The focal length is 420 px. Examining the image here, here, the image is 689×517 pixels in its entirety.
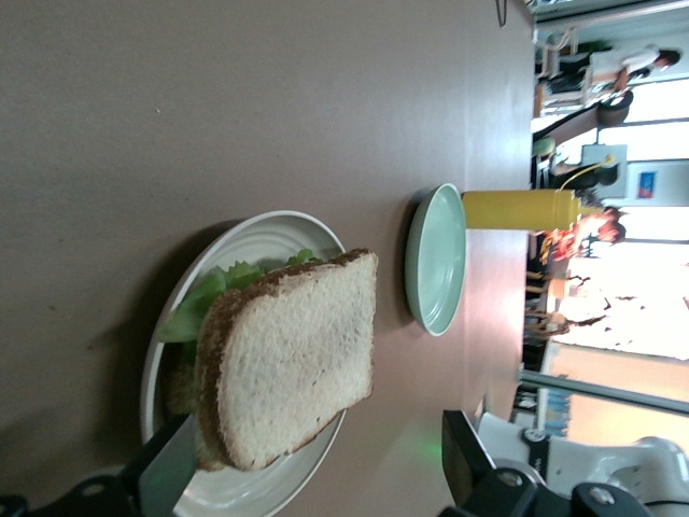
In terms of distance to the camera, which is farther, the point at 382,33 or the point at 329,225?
the point at 382,33

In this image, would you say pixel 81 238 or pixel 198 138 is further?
pixel 198 138

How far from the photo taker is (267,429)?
21.7cm

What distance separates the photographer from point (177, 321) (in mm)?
201

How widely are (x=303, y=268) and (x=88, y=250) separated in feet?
0.346

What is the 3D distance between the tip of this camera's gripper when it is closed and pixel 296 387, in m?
0.071

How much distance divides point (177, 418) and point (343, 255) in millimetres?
150

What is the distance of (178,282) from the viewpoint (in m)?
0.228

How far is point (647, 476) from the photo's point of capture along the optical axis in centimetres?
76.2

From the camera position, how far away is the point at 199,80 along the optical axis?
23.0 centimetres

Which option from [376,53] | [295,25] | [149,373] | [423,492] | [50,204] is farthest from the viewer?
[423,492]

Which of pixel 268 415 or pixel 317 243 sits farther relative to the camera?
pixel 317 243

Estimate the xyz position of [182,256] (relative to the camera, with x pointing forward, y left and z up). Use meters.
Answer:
(0.230, 0.091, 0.003)

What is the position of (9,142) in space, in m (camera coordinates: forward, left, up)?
(0.158, 0.129, 0.046)

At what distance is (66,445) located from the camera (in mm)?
183

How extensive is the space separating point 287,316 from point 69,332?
0.323 feet

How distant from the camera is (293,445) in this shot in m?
0.236

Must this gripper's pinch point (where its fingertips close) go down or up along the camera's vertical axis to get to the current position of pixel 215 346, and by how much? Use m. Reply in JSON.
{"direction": "up", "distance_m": 0.024}

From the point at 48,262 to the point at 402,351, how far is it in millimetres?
411

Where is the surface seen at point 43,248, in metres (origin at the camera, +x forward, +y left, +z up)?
(0.170, 0.125, 0.006)

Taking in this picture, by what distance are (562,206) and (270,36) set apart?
0.499 meters

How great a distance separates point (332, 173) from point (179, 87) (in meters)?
0.155

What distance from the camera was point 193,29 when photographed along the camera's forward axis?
225 millimetres

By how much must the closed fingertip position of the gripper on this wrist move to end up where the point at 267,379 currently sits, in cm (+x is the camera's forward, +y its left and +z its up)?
(4.9, 3.1, 0.2)

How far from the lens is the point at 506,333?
1229 millimetres

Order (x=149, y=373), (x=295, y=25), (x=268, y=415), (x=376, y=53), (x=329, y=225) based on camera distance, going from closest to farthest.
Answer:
(x=149, y=373), (x=268, y=415), (x=295, y=25), (x=329, y=225), (x=376, y=53)

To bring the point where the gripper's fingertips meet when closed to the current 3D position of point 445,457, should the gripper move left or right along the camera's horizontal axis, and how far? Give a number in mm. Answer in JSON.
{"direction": "right", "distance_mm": 44}
